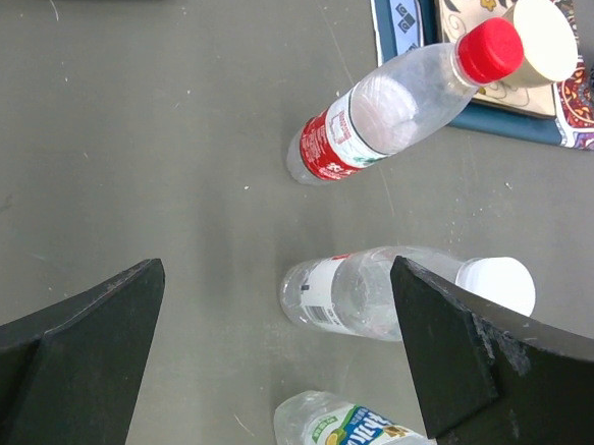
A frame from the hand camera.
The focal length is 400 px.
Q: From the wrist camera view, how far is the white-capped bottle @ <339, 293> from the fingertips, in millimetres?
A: 137 mm
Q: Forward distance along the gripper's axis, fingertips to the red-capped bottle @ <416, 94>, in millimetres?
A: 137 mm
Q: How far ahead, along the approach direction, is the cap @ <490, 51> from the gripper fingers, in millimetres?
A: 120 mm
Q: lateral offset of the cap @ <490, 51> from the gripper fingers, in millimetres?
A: right: 112 mm
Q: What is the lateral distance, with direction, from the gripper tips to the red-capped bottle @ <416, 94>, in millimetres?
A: right: 87 mm
